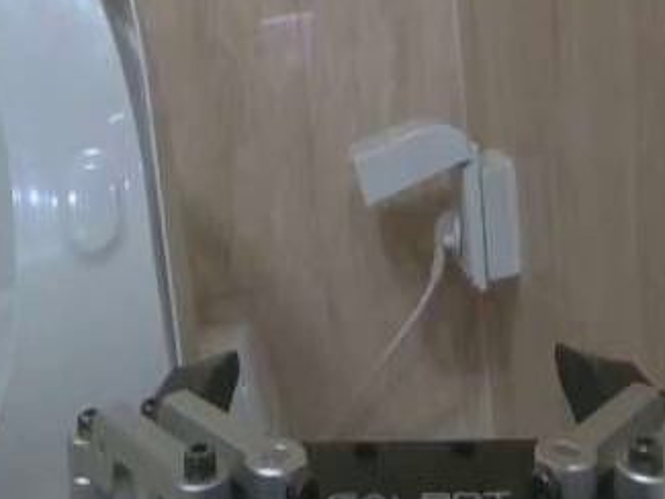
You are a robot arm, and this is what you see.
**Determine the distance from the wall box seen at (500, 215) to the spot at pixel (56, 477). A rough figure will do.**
approximately 42 centimeters

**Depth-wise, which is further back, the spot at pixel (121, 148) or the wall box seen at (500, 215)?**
the wall box seen at (500, 215)

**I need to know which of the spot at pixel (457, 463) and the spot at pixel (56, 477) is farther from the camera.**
the spot at pixel (56, 477)

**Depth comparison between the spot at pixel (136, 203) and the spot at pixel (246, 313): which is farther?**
the spot at pixel (246, 313)

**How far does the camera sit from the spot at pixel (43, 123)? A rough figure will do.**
approximately 42 centimeters

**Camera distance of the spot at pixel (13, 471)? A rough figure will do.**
approximately 40 centimeters

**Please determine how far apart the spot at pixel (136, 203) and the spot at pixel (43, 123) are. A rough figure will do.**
approximately 7 centimeters

